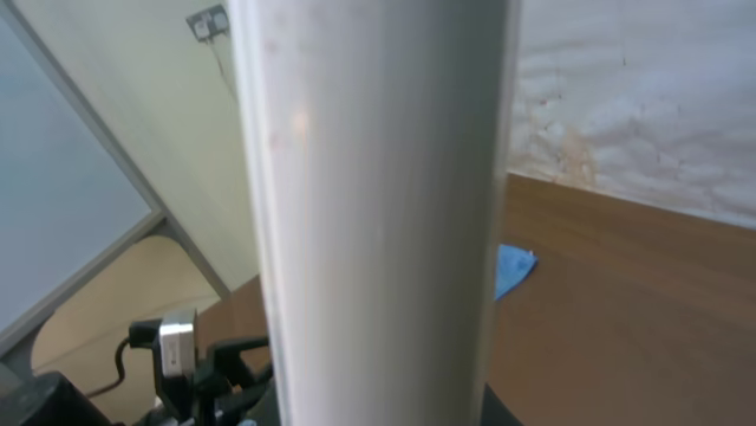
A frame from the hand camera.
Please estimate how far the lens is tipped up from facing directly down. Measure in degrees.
62
